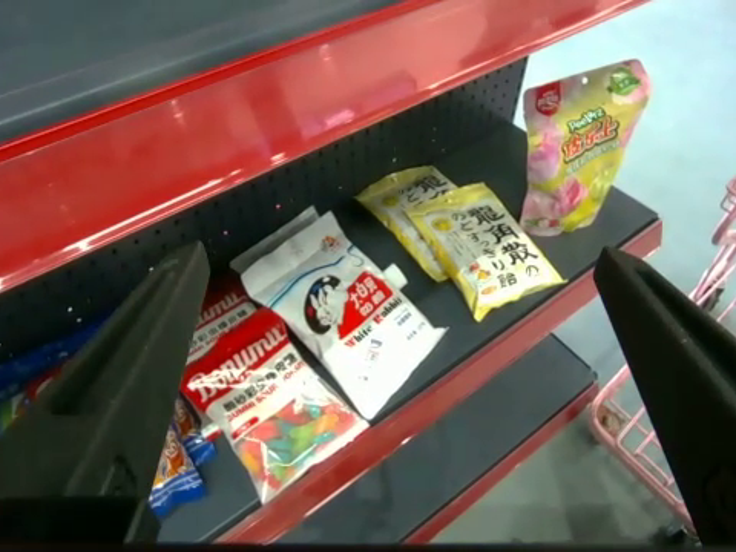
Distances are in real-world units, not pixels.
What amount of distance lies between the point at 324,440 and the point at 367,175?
0.382 metres

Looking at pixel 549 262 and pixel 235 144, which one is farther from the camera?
pixel 549 262

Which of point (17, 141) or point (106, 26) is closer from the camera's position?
point (17, 141)

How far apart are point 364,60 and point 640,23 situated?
247.4cm

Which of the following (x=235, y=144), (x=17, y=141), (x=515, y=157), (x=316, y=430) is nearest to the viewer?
(x=17, y=141)

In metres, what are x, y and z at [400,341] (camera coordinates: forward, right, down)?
(0.561, 0.037, 0.074)

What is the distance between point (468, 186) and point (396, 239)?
5.37 inches

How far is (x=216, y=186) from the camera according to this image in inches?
7.44

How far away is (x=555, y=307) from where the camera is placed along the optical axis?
2.069ft

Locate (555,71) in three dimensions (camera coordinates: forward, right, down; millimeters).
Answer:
(1917, 714, -775)

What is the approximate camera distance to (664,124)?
1727 millimetres

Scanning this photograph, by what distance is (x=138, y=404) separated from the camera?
0.087m

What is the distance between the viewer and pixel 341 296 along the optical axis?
573 mm

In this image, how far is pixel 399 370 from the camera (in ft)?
1.798

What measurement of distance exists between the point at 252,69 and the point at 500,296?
47.7 cm

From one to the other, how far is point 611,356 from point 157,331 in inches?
48.83

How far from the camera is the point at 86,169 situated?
0.542 ft

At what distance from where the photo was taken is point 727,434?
3.21 inches

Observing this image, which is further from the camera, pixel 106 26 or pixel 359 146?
pixel 359 146

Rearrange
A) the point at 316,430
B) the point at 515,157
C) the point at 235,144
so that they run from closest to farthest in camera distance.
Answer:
the point at 235,144 → the point at 316,430 → the point at 515,157

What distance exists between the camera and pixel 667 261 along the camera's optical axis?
53.44 inches

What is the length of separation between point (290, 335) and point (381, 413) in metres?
0.137

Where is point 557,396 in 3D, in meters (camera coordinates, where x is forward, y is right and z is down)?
(0.950, 0.361, 0.231)
